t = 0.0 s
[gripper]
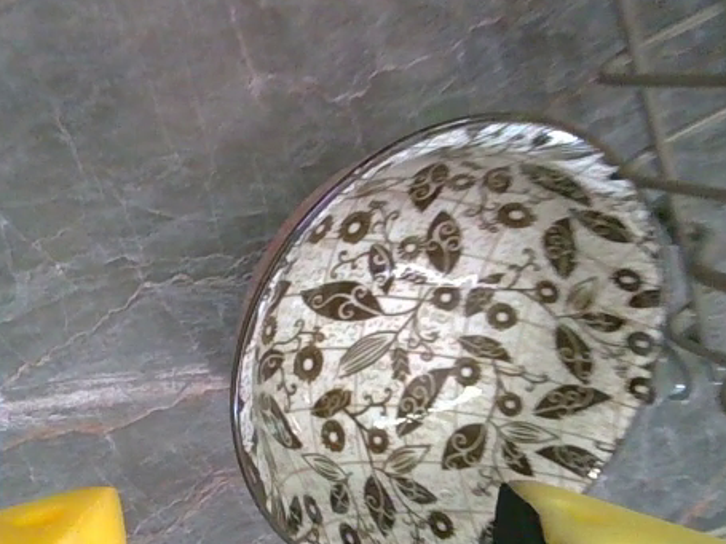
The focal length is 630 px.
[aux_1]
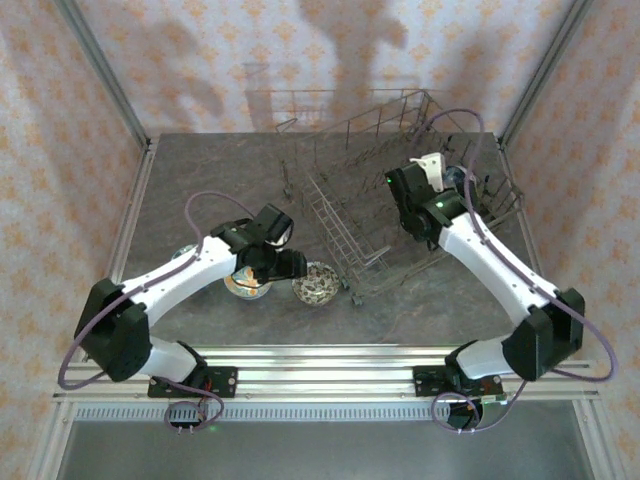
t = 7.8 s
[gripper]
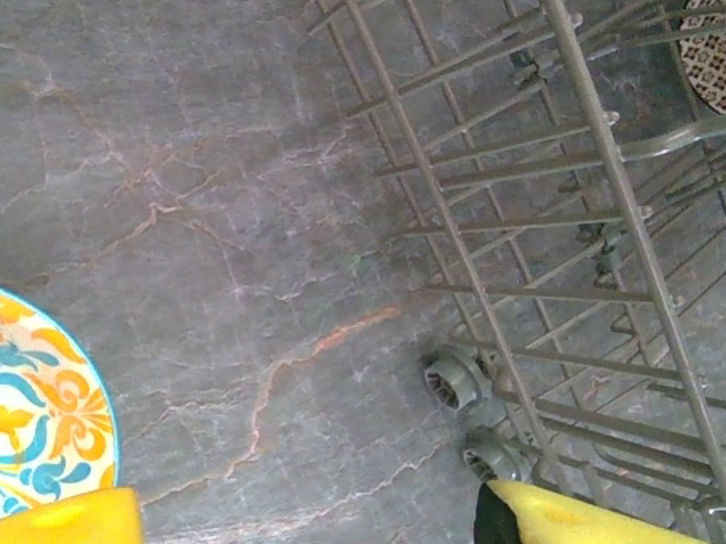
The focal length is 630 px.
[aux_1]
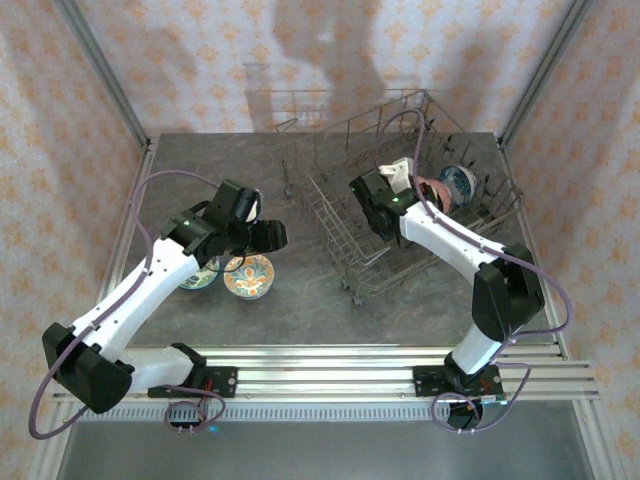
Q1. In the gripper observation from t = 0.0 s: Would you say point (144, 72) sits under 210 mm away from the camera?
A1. yes

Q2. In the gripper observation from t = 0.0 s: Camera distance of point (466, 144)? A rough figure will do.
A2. 141 mm

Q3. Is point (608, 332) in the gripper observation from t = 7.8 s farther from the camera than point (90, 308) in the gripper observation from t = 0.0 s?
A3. yes

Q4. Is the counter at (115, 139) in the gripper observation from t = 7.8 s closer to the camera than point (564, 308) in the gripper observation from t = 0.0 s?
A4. no

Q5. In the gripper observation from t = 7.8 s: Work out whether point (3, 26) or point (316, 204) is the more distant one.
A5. point (316, 204)

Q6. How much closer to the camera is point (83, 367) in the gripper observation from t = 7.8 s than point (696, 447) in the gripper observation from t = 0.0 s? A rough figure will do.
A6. 96 mm

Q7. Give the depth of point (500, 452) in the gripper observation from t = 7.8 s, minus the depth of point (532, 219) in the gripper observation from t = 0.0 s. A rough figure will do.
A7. 154 mm

